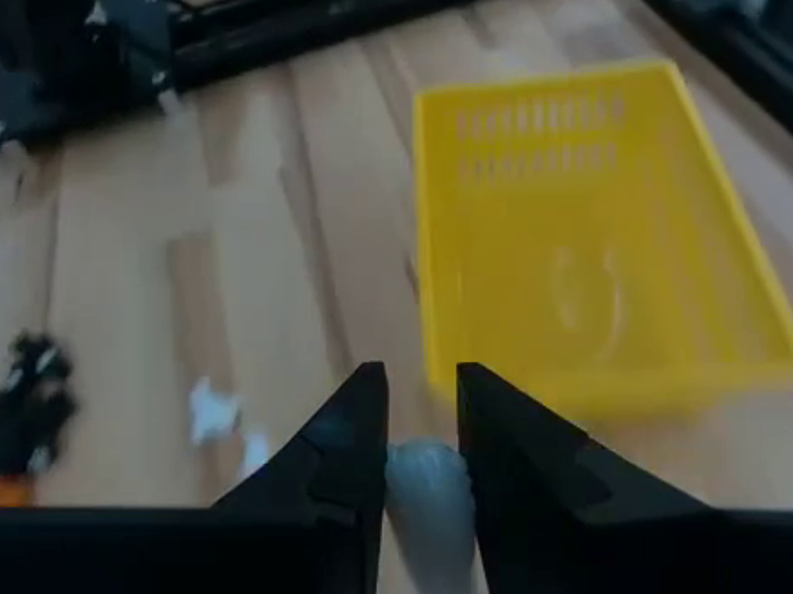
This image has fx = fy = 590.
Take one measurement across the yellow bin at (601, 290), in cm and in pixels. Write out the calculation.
Actual size: about 11.3 cm
Edge pixels: (420, 266), (751, 224)
Size in the image = sqrt((751 - 420)^2 + (266 - 224)^2) = 334 px
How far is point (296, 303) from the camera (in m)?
0.284
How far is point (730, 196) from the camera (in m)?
0.206
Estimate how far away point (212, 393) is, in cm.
26.2
